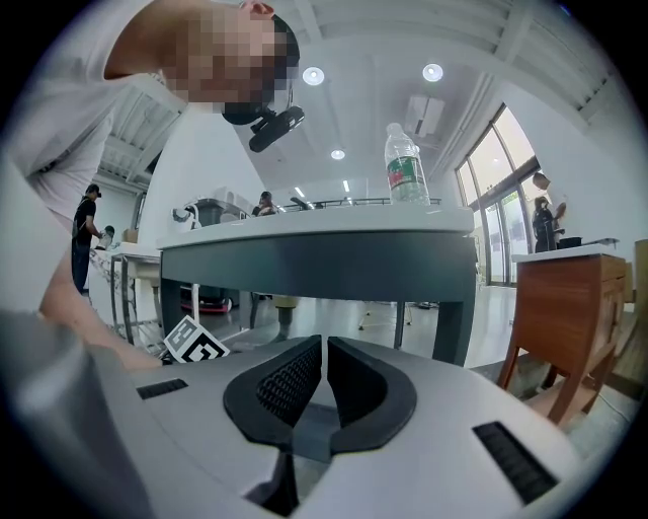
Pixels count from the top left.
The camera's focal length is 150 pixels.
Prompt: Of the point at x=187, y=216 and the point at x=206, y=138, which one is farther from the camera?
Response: the point at x=206, y=138

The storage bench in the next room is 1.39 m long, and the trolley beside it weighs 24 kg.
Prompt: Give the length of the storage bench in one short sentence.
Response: The storage bench is 1.39 m long.

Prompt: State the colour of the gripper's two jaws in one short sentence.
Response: The gripper's jaws are black.

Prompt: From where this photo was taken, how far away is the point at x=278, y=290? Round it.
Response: around 20 centimetres

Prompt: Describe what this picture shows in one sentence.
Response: A fisheye view from a gripper shows a person leaning in beside a table with a bottle on it, in a bright, high-ceilinged room with other people in the background.

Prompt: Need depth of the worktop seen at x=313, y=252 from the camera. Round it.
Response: around 19 centimetres

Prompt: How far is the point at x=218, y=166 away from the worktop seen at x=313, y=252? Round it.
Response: around 337 centimetres

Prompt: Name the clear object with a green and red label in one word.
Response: Bottle

